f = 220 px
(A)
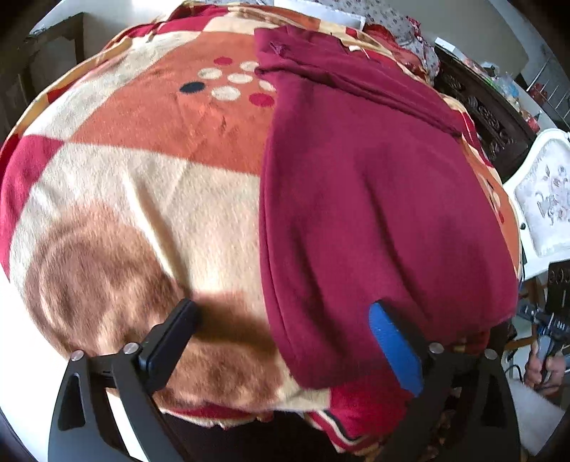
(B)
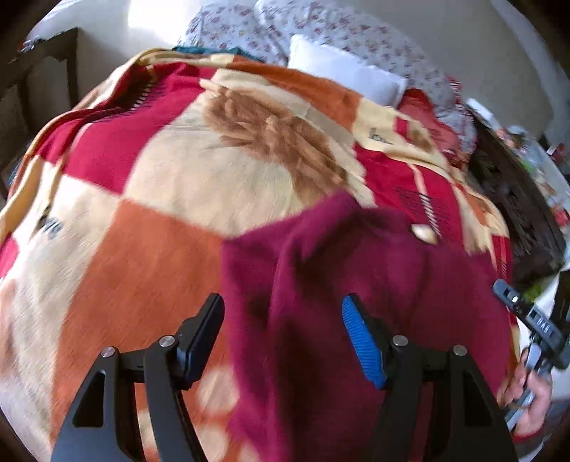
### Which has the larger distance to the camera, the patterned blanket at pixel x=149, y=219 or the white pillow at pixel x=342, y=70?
white pillow

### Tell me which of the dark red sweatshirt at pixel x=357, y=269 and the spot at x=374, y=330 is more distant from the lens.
dark red sweatshirt at pixel x=357, y=269

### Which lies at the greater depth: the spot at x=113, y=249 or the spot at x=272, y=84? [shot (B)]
spot at x=272, y=84

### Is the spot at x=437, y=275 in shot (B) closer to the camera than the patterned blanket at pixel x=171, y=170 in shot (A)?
no

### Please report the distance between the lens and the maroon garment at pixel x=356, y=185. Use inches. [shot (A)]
6.3

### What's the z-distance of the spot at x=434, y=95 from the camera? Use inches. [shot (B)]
23.0

